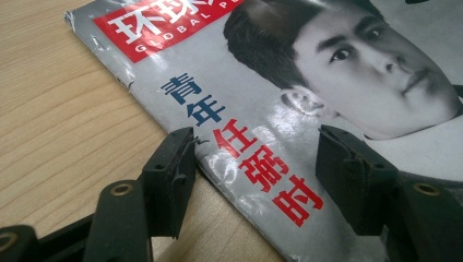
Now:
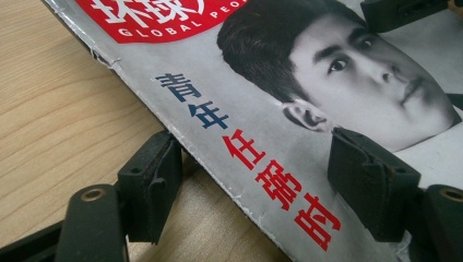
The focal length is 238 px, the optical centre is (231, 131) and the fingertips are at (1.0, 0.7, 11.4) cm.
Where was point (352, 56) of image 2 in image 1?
[356, 46]
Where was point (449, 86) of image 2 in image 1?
[457, 78]
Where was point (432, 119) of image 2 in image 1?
[435, 109]
